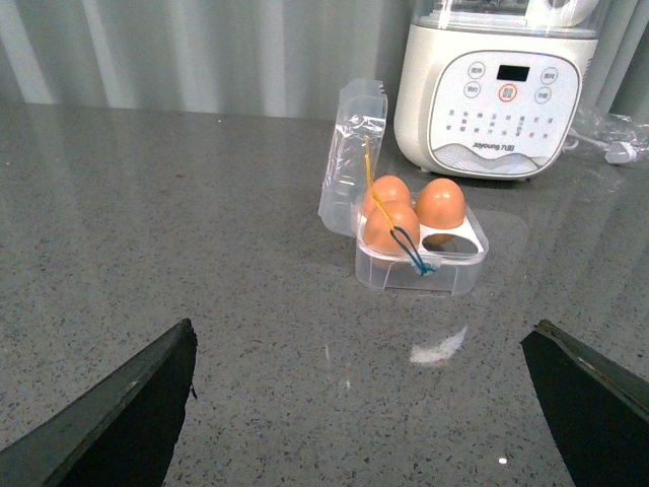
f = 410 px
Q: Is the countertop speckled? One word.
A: Yes
Q: If you stretched a string from the white kitchen machine at (497, 91) straight to the surface at (86, 155), how long would it be?
A: Roughly 51.2 cm.
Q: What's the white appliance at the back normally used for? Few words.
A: Preparing food or drinks
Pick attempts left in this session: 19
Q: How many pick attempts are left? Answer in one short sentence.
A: There are 19 pick attempts left.
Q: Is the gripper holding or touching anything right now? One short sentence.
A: The gripper isn't holding or touching anything.
